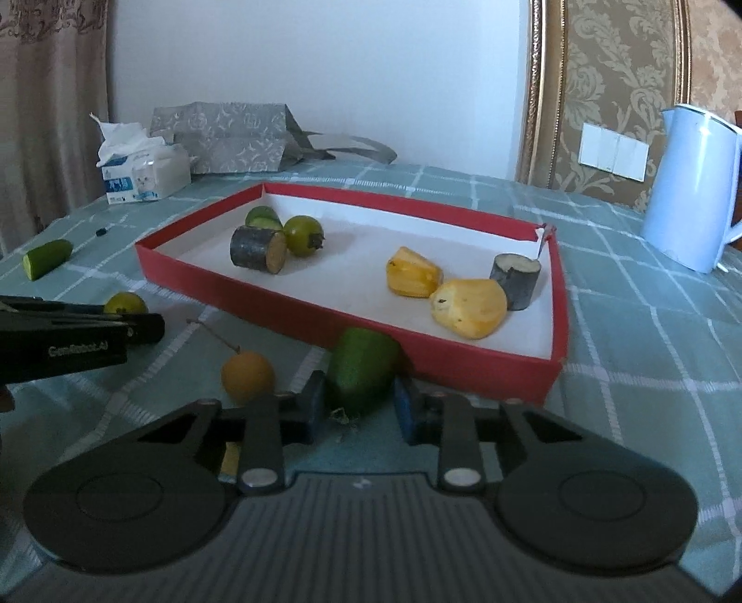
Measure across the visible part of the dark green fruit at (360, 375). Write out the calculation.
Actual size ~ 4.2 cm
Edges: (348, 416), (374, 331)
Size in the image = sqrt((374 - 348)**2 + (416 - 331)**2) = 89 px
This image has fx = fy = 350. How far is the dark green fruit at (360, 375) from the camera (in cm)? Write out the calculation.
Distance = focal length * actual size / size in the image = 350 * 4.2 / 89 = 16.5 cm
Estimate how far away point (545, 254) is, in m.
0.27
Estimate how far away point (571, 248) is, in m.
0.34
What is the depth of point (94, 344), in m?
0.11
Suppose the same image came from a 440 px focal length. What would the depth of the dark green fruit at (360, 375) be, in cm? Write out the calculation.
Distance = focal length * actual size / size in the image = 440 * 4.2 / 89 = 20.8 cm
